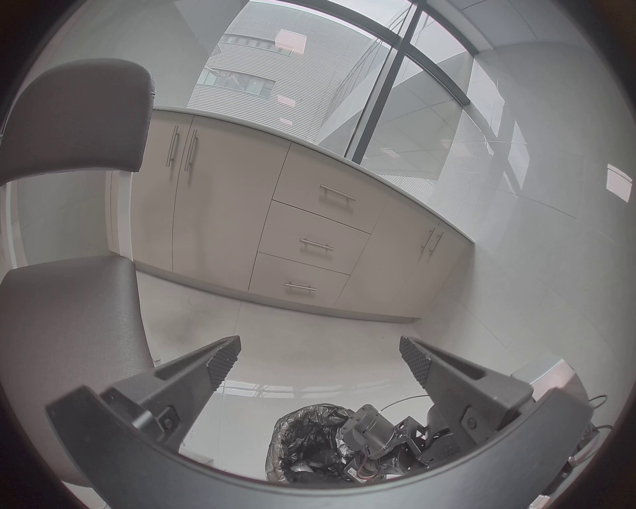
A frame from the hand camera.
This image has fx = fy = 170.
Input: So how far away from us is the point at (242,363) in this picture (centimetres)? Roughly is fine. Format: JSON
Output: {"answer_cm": 56}
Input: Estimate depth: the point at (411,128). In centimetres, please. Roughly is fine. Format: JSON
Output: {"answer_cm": 102}
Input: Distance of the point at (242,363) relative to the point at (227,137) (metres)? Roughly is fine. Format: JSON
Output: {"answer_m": 0.83}
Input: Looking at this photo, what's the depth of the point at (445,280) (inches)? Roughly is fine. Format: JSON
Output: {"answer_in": 40}
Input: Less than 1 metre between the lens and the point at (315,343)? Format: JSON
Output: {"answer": true}
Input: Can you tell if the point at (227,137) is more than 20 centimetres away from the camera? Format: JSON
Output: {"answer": true}
